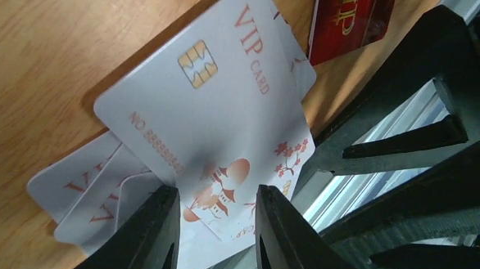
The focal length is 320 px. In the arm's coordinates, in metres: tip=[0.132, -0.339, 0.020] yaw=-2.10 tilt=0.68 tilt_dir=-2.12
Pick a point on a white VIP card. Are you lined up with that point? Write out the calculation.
White VIP card: at (204, 111)
Spot straight below the gripper: (197, 183)
Error right in the image ≈ 0.003 m
Error up in the image ≈ 0.025 m
Image right, in the arm's axes = (cos(yaw), sin(yaw)) = (cos(-2.10), sin(-2.10)) = (-0.505, -0.863)
Image up, in the arm's axes = (-sin(yaw), cos(yaw)) = (0.863, -0.505)
Move = error right × image right + error up × image up = 0.003 × (-0.505, -0.863) + 0.025 × (0.863, -0.505) = (0.020, -0.015) m
Goal = tip + move = (0.132, -0.339) + (0.020, -0.015) = (0.152, -0.354) m
Length of the move = √(0.020² + (-0.015)²) = 0.025 m
Lined up (within 0.02 m)? 0.025 ≥ 0.02, so no
